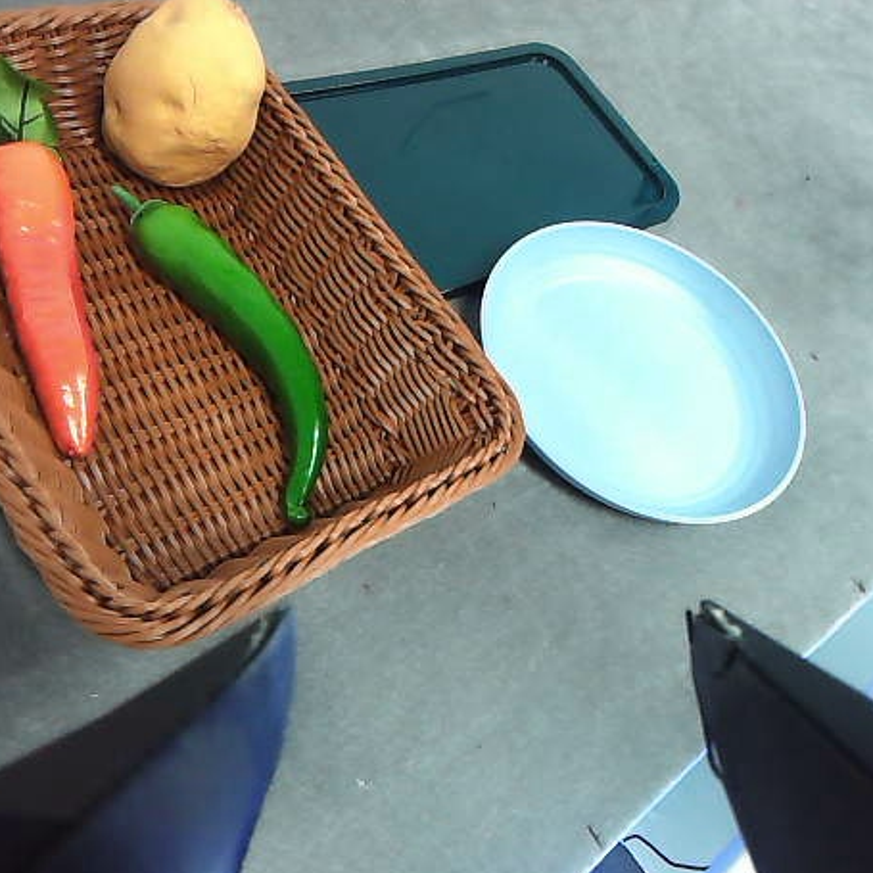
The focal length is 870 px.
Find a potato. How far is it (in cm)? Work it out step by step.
Pixel: (185, 83)
Opposite edges: (104, 92), (263, 92)
Size in pixels = 263 - 104 = 159 px
Physical size ~ 6.9 cm
Distance = focal length * physical size / size in pixels = 870 * 6.9 / 159 = 37.8 cm
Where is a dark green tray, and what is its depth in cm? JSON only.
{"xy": [482, 158], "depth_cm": 53.9}
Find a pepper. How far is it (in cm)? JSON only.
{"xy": [242, 332], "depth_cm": 37.9}
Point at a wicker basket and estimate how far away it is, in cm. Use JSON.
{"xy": [446, 390], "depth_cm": 38.5}
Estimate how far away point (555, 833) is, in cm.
35.6
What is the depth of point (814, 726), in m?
0.093
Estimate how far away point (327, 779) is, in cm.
33.5
